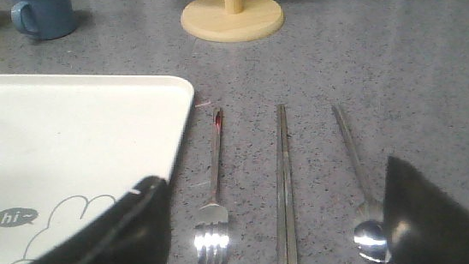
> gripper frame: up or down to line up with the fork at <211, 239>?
For pointing at the fork at <211, 239>, the required vertical shift in the gripper's frame is down.
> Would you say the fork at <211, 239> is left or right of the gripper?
Left for the fork at <211, 239>.
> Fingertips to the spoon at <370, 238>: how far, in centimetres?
Around 21.9 centimetres to the spoon at <370, 238>.
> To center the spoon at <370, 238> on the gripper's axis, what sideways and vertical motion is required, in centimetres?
Move 6.8 centimetres to the right and 14.1 centimetres down.
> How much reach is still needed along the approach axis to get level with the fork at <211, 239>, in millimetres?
The fork at <211, 239> is 151 millimetres ahead.
